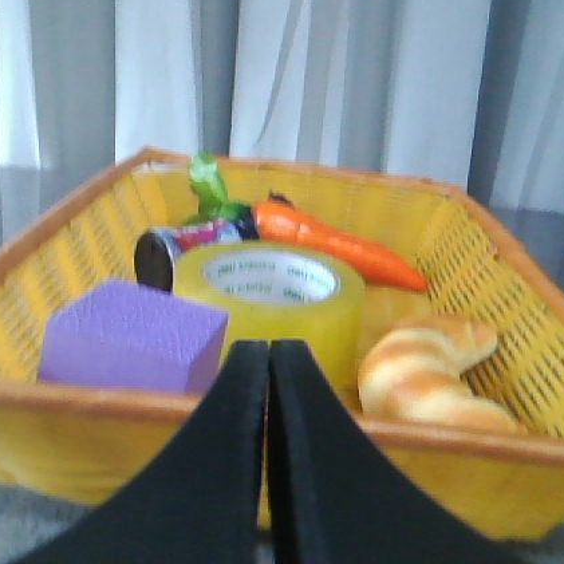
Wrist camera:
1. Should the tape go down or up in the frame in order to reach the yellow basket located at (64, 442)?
down
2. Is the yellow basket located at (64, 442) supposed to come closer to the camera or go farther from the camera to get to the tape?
farther
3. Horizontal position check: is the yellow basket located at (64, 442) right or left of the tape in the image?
left
